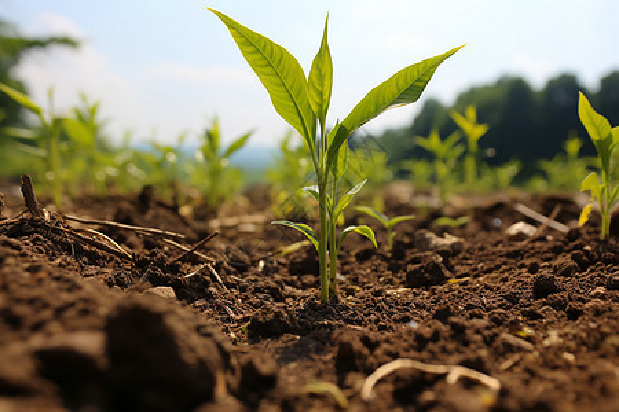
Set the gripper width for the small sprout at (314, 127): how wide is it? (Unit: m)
0.105 m.

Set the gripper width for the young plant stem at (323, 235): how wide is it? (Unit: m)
0.005 m.

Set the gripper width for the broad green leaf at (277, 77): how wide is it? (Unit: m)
0.023 m.

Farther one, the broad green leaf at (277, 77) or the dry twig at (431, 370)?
The broad green leaf.

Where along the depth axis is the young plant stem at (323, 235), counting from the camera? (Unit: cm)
26.5 cm.

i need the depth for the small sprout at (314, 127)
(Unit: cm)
27.5 cm.

